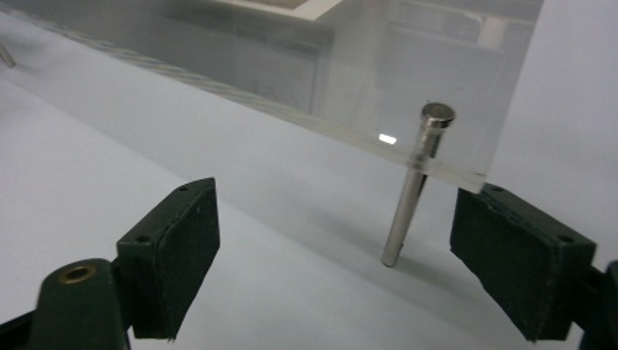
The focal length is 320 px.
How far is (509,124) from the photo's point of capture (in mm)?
148

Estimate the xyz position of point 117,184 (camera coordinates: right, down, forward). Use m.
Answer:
(-0.098, 0.005, 0.162)

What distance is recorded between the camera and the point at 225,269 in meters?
0.13

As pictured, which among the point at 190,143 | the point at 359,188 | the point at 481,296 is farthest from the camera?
the point at 190,143

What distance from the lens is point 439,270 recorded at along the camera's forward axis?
120 mm

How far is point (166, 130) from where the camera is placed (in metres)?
0.18

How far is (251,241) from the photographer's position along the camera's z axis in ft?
0.45

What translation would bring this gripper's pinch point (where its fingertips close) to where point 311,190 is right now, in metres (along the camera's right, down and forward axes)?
(-0.008, 0.001, 0.032)

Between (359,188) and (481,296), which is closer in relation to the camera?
(481,296)

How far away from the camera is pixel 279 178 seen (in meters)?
0.15

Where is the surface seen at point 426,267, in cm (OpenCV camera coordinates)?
(4.5, 3.6, 12.1)

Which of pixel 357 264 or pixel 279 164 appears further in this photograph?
pixel 279 164

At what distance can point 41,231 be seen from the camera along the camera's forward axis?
15.3 cm

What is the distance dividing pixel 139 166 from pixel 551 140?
19.9cm

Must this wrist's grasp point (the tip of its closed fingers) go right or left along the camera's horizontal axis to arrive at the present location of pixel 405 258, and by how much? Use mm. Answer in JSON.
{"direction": "right", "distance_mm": 29}

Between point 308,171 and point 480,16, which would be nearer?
point 308,171

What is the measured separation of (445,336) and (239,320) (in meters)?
0.07

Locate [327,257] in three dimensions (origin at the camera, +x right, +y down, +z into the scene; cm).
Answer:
(0.8, 3.3, 12.8)

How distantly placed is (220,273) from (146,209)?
0.05 m

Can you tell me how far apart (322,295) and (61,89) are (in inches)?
8.62

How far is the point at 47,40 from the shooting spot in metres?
0.25

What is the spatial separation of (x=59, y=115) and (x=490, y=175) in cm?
24.5

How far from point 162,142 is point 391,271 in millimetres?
135

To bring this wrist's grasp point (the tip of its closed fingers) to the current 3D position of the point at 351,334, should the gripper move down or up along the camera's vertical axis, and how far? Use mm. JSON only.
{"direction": "down", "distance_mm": 51}

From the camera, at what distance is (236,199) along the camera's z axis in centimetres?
14.8

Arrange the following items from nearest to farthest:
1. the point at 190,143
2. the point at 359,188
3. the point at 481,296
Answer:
the point at 481,296
the point at 359,188
the point at 190,143

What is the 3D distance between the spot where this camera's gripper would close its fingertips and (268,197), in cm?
4.3
